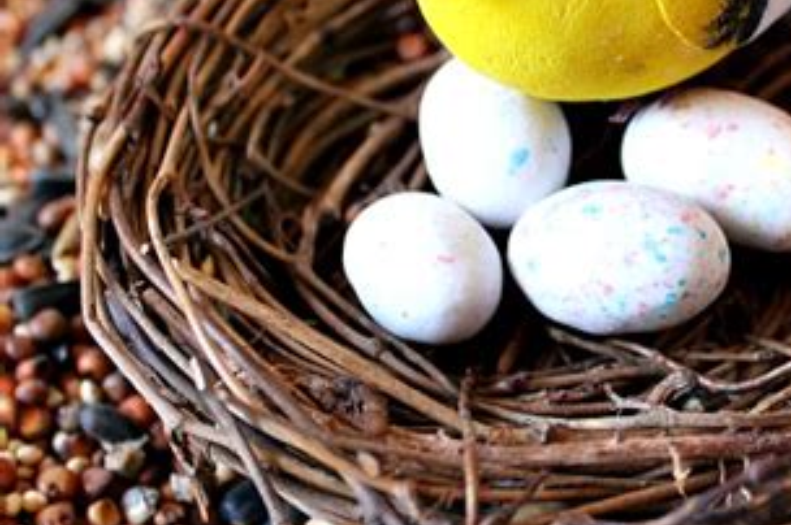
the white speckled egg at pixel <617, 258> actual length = 0.021 metres.
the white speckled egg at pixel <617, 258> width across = 0.014 metres.
